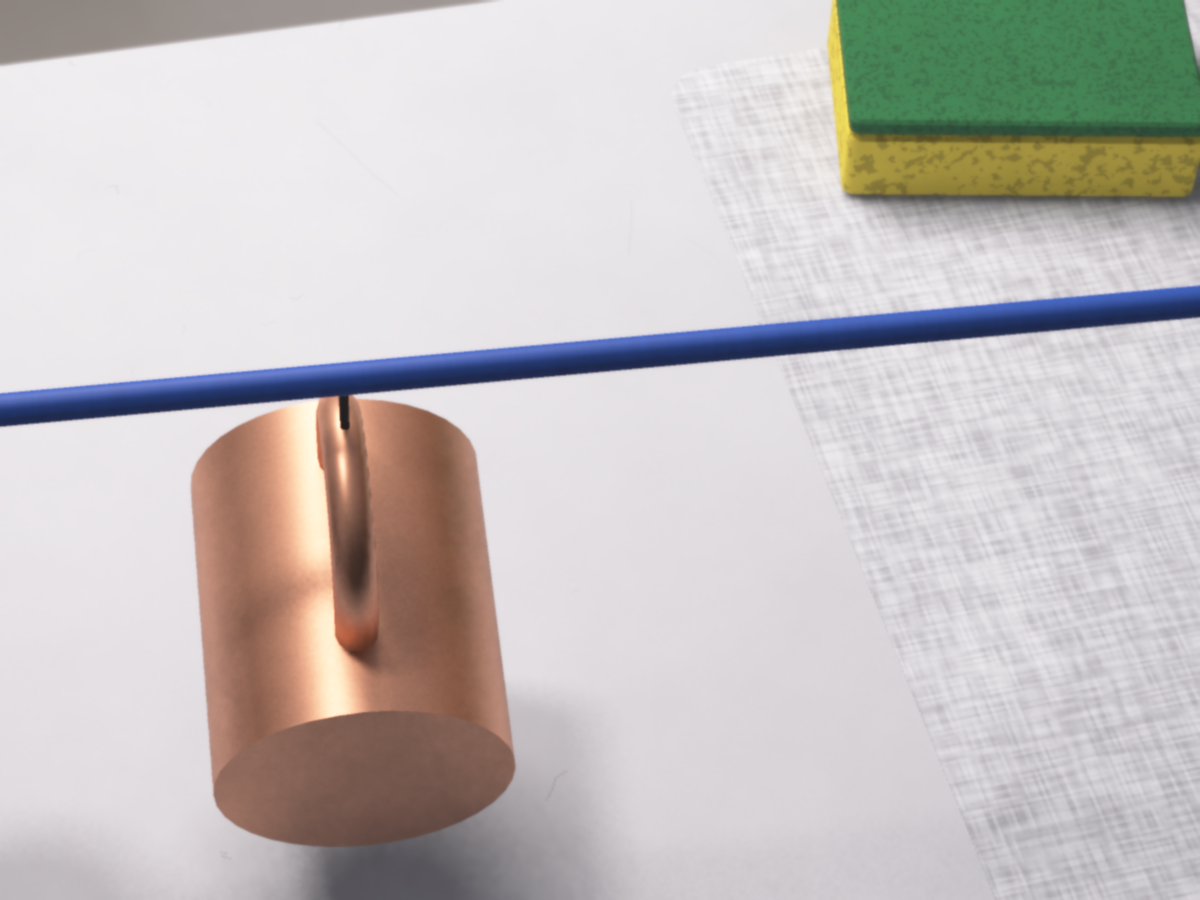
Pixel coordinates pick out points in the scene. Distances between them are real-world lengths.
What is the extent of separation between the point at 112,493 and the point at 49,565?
0.096 ft

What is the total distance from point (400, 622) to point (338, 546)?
33 mm

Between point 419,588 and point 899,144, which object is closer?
point 419,588

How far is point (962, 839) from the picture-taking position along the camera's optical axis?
0.855 meters

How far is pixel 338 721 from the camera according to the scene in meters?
0.746

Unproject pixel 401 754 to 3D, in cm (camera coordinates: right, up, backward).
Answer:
(-4.5, -6.9, -76.4)

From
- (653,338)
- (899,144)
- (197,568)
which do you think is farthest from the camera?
(899,144)

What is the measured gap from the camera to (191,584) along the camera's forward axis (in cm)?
89.9

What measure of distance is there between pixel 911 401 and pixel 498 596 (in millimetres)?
136

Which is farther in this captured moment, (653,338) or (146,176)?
(146,176)

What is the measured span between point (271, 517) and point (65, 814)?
123 mm

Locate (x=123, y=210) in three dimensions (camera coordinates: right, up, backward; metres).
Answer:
(-0.139, 0.070, -0.987)

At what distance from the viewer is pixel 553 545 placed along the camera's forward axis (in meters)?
0.912

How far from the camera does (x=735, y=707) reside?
0.879 m

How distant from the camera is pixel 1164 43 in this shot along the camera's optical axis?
100.3 cm

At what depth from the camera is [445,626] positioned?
0.764 metres

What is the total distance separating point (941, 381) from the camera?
95.5 centimetres

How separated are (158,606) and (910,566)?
0.202 m

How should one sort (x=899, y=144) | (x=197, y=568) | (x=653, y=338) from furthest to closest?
(x=899, y=144), (x=197, y=568), (x=653, y=338)

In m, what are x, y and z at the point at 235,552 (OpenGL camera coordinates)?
(-0.084, -0.024, -0.776)

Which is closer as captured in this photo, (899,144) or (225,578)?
(225,578)

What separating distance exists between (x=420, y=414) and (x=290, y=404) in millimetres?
154

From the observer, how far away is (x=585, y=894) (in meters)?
0.840
